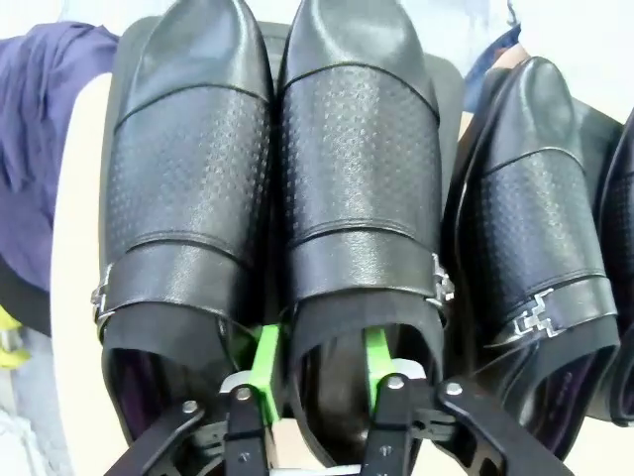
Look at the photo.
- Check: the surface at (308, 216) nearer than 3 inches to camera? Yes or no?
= no
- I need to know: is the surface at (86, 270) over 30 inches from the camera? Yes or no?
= no
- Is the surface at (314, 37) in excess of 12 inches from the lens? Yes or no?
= no
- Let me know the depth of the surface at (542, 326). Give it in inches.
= 5.9
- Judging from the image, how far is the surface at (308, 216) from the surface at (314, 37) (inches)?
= 3.1
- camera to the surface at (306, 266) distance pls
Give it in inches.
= 4.9
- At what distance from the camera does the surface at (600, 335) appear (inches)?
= 5.3
